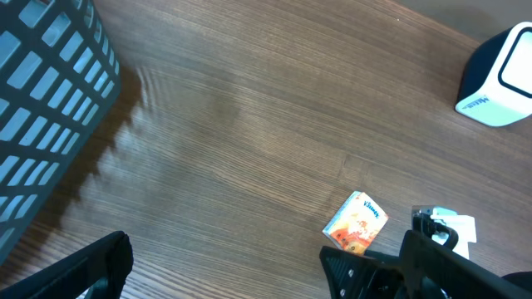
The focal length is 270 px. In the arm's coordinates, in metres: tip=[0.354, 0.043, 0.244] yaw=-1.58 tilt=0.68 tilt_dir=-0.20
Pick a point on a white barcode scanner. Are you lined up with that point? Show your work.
White barcode scanner: pixel (495, 88)
Where the gripper would land if lowered vertically: (233, 216)
Offset right in the picture ≈ 0.352 m
Offset up in the picture ≈ 0.177 m
Picture right, in the arm's axes = (cos(yaw), sin(yaw)) = (cos(-1.58), sin(-1.58)) = (-0.009, -1.000)
Picture up, in the arm's axes = (-sin(yaw), cos(yaw)) = (1.000, -0.009)
Move = offset right × picture right + offset up × picture up = 0.352 × (-0.009, -1.000) + 0.177 × (1.000, -0.009) = (0.174, -0.354) m
Goal = tip + move = (0.354, 0.043) + (0.174, -0.354) = (0.528, -0.311) m
Length of the move = √(0.174² + (-0.354)²) = 0.394 m
Lined up (within 0.02 m)? 0.394 ≥ 0.02, so no
